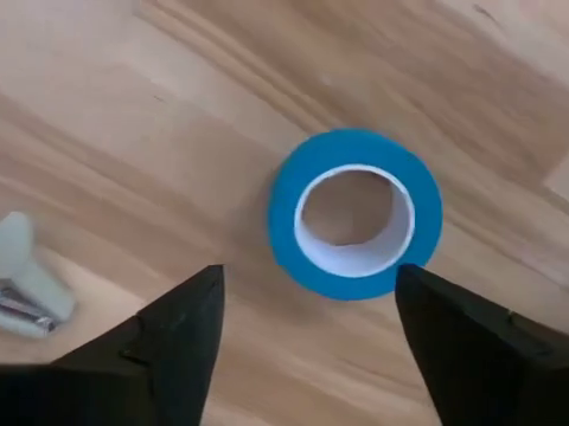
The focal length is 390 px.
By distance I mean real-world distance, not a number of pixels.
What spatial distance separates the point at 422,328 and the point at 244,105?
102 mm

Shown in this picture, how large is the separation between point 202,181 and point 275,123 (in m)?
0.038

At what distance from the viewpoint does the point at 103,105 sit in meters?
0.148

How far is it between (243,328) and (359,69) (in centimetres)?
12.2

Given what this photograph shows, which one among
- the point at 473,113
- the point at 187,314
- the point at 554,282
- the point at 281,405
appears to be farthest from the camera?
the point at 281,405

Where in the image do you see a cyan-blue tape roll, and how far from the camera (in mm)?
(355, 213), 160 mm

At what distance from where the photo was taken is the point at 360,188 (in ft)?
0.514

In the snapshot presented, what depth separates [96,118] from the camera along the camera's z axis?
14.9 cm

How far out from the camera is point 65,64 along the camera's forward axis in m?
0.143

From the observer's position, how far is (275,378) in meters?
0.184

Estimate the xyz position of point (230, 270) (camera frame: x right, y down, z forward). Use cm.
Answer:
(-2.4, 2.5, 16.8)

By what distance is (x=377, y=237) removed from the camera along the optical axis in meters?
0.161

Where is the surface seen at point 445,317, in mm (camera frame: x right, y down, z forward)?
(34, 22, 80)

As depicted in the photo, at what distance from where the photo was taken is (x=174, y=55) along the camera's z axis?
0.466 feet

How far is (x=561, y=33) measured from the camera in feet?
0.454

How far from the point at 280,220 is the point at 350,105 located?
2.09 inches

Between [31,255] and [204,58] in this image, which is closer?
[204,58]

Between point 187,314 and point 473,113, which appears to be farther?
point 473,113
